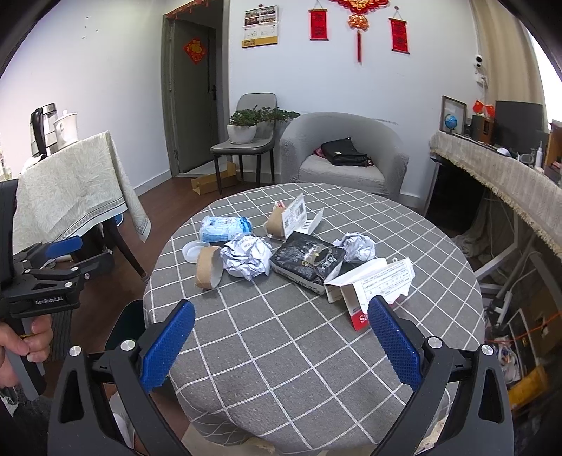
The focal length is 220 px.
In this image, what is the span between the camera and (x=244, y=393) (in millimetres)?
137

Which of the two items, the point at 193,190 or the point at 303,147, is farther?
the point at 193,190

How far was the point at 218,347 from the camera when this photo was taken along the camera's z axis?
0.172m

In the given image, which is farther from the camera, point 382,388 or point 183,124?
point 183,124

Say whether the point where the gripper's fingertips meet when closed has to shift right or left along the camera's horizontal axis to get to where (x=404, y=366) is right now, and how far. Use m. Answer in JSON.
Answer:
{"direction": "right", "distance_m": 0.047}

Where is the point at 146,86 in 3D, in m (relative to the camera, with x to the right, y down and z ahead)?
(-1.363, -1.529, 1.475)

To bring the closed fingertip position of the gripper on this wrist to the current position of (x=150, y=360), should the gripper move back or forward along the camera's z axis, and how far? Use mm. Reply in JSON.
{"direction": "back", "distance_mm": 70}

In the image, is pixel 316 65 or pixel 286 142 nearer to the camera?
pixel 286 142

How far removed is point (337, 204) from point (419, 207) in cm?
148.4

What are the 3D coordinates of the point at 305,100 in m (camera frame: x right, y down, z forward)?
(0.193, -1.066, 1.443)

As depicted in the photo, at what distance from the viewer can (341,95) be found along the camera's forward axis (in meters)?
1.335

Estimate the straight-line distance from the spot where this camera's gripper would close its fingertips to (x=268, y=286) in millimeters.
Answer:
112

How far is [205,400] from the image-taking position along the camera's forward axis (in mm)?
128

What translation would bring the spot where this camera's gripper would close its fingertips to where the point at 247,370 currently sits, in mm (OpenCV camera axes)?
(-29, 77, 25)

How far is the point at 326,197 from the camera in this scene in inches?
17.22

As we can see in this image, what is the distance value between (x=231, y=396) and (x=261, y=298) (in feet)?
0.362

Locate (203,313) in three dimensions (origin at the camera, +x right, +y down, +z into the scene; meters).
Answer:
(-0.079, 0.080, 0.203)

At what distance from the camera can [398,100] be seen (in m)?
1.199

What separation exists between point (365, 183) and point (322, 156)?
0.435 m

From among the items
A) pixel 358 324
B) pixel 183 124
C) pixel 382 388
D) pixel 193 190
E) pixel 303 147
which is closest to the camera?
pixel 382 388

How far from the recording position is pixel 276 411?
12.4 centimetres

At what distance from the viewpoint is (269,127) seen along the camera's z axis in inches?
59.49

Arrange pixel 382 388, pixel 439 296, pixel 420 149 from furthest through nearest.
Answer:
pixel 420 149, pixel 439 296, pixel 382 388

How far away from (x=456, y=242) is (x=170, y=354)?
1.667m

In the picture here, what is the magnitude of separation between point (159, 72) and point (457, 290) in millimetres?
2737

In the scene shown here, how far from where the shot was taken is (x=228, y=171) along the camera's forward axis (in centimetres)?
186.9

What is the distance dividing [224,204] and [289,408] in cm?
36.0
